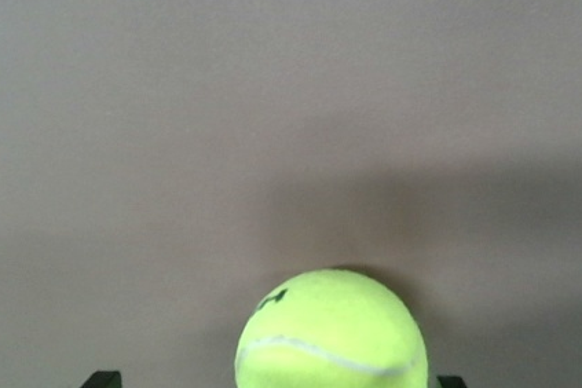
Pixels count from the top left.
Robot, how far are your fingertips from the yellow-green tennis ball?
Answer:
3 cm
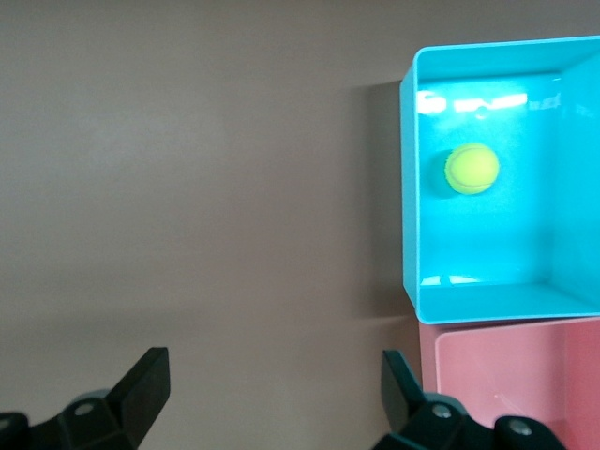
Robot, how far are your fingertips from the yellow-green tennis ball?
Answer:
38 cm
